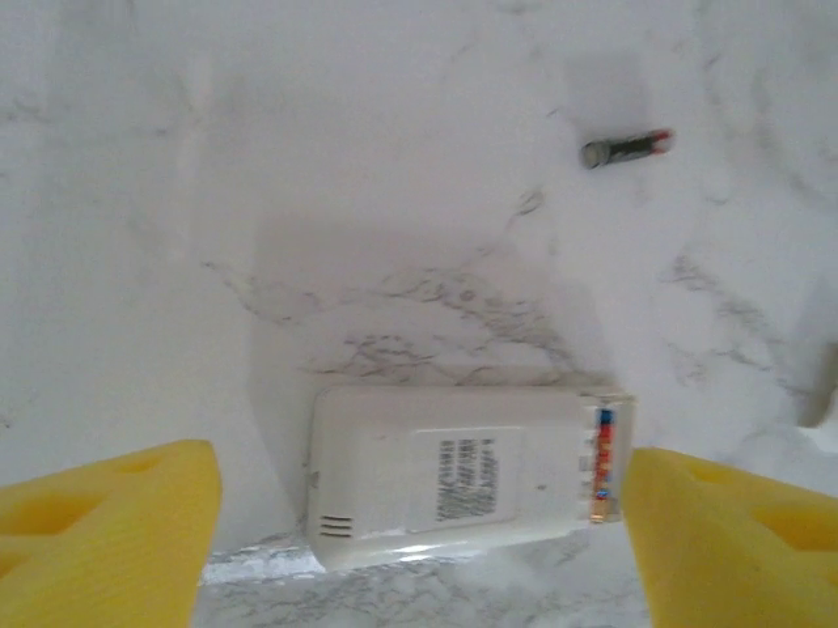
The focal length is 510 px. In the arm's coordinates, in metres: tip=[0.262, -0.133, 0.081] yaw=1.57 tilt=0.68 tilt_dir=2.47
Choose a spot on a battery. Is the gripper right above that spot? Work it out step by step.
Battery: at (656, 143)
Spot straight below the gripper: (327, 409)
Error right in the picture: about 0.134 m
Error up in the picture: about 0.098 m
Picture right, in the arm's axes = (cos(yaw), sin(yaw)) = (cos(1.57), sin(1.57)) = (0.001, 1.000)
Picture up, in the arm's axes = (-sin(yaw), cos(yaw)) = (-1.000, 0.001)
Move = error right * picture right + error up * picture up = 0.134 * (0.001, 1.000) + 0.098 * (-1.000, 0.001) = (-0.098, 0.134) m
Goal = tip + move = (0.262, -0.133) + (-0.098, 0.134) = (0.164, 0.001) m
Distance to move = sqrt((-0.098)^2 + 0.134^2) = 0.166 m
Lined up (within 0.02 m)? 0.166 >= 0.02, so no
